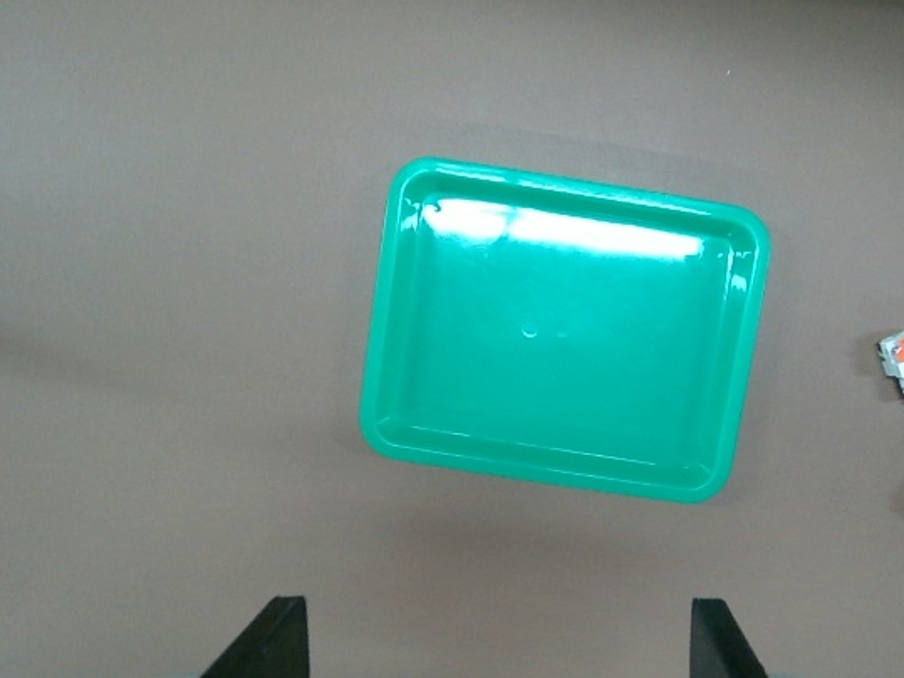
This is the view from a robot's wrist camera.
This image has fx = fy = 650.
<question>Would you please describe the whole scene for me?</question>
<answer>An empty, shiny green tray rests slightly tilted on a plain brownish-grey surface. Two dark gripper fingers show at the bottom edge, and a small pale object with an orange-red patch is partly cut off at the right edge.</answer>
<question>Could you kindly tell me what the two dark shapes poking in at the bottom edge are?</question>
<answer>They appear to be the fingers of the gripper.</answer>
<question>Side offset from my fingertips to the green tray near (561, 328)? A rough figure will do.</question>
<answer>Right 3 centimeters.</answer>
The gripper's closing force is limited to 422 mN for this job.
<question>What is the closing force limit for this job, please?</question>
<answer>422 mN</answer>
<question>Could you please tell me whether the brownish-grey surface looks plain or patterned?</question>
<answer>Plain, with no bold pattern</answer>
